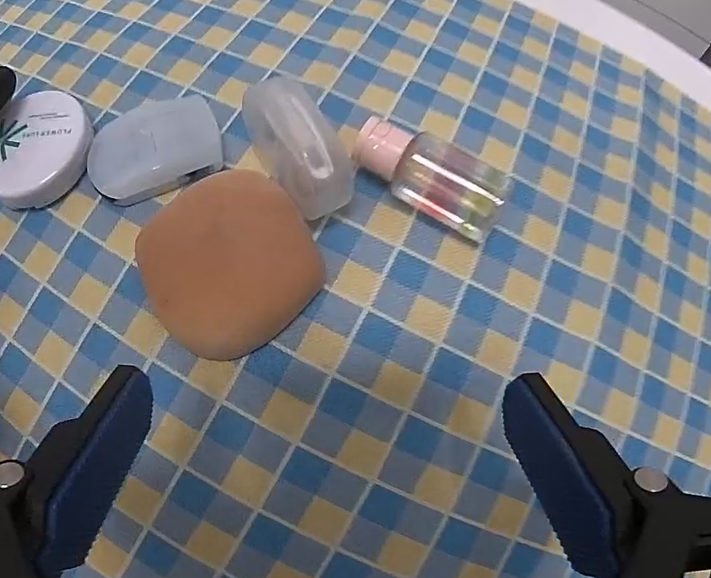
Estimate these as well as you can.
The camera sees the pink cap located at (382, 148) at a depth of 7.1 in.
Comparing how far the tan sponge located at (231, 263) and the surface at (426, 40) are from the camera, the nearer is the tan sponge located at (231, 263).
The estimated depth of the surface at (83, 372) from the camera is 6.0 in.
